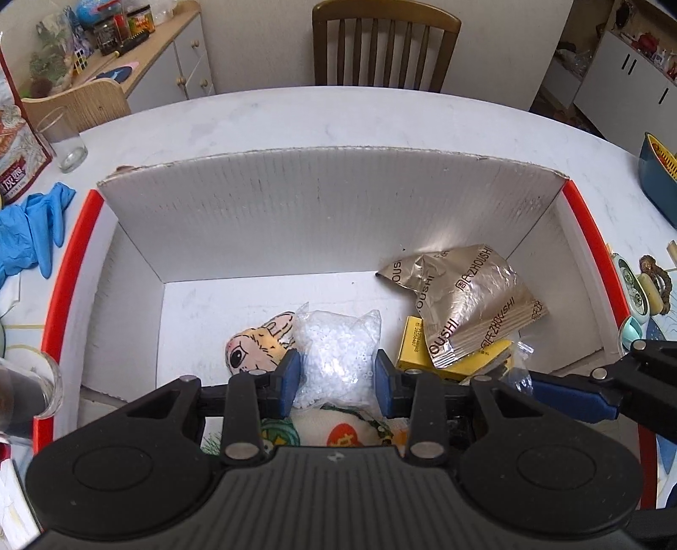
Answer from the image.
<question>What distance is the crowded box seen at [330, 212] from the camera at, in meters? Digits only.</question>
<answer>0.176</answer>
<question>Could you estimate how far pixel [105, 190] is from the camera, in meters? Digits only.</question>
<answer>0.135</answer>
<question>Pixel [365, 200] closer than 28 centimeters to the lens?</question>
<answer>Yes.</answer>
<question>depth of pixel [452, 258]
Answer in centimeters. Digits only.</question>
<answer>19.3</answer>
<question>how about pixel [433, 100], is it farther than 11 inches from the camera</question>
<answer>Yes.</answer>
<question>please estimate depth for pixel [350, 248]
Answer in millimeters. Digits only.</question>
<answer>207</answer>
